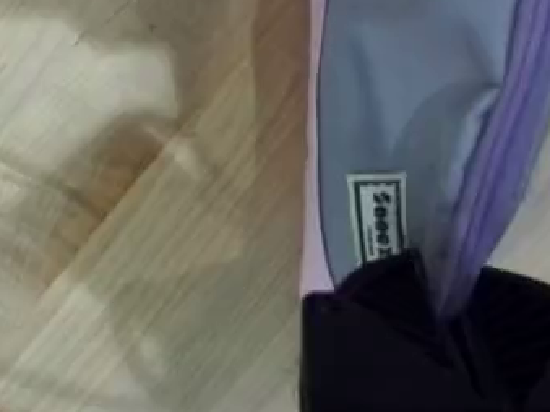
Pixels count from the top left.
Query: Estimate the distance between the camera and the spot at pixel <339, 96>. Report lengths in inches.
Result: 7.9 inches
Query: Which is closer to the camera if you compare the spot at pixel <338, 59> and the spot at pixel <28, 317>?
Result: the spot at pixel <338, 59>
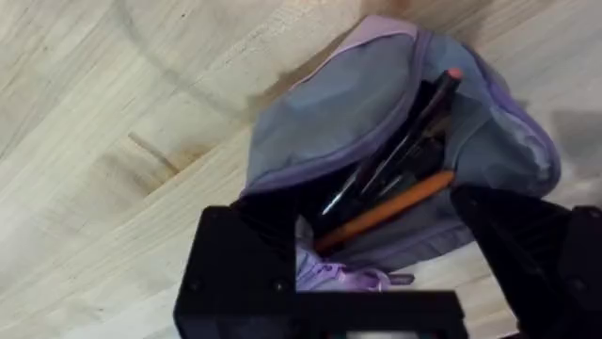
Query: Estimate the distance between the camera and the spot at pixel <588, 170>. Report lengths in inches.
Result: 9.9 inches
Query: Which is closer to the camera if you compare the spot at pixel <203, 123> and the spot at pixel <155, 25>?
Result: the spot at pixel <155, 25>
